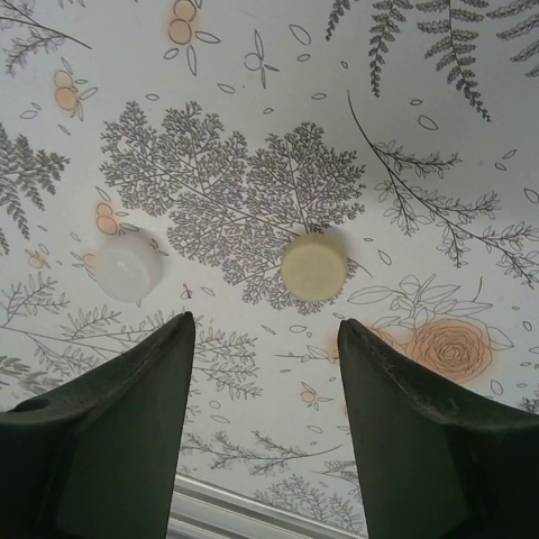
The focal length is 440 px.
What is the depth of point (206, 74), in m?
0.180
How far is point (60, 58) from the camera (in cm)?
18.8
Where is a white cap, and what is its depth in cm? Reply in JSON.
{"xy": [127, 264], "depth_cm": 22.0}
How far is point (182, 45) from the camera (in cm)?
17.7
